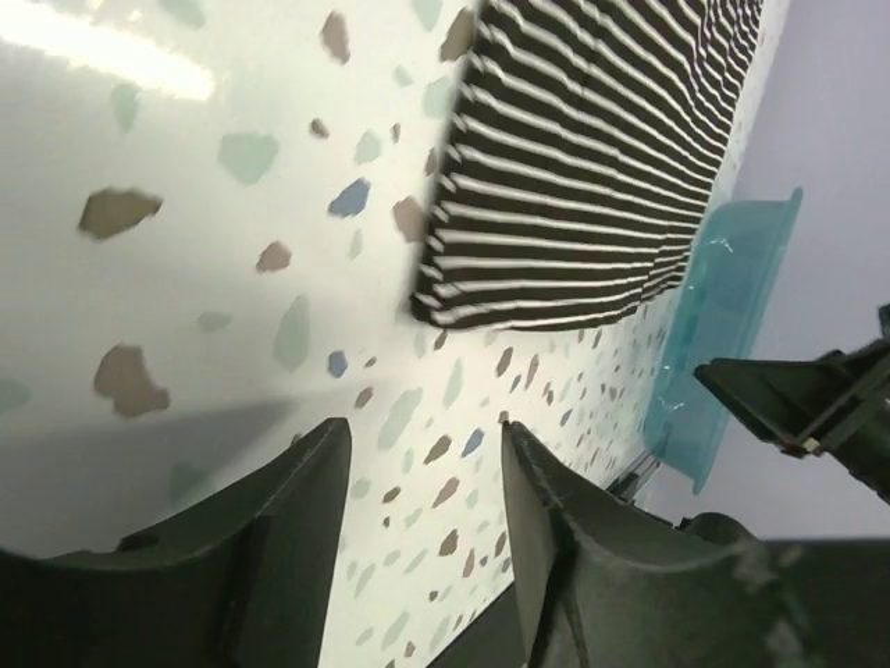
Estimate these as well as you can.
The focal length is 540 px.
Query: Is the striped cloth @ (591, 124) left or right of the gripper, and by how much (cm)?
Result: 7.5 cm to the right
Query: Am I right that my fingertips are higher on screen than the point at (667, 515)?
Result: yes
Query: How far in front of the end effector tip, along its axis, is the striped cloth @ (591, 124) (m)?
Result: 0.166 m
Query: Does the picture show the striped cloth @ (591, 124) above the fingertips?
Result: yes
